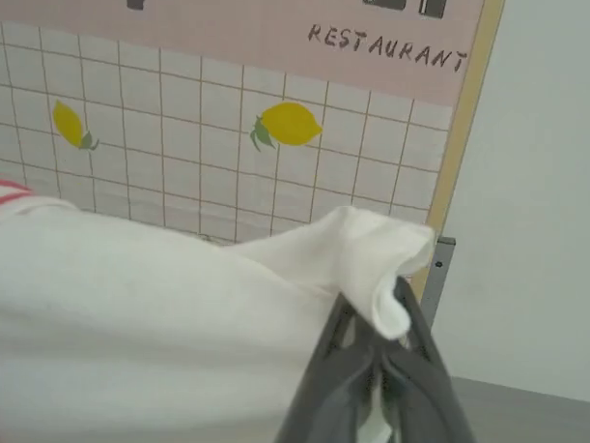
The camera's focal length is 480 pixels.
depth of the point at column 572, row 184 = 26.9 inches.
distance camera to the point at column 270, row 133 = 22.8 inches.
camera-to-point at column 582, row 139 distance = 25.9 inches.
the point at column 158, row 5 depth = 21.8 inches.
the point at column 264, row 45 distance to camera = 21.5 inches.
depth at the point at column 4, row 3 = 23.1 inches.
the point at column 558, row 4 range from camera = 23.6 inches.
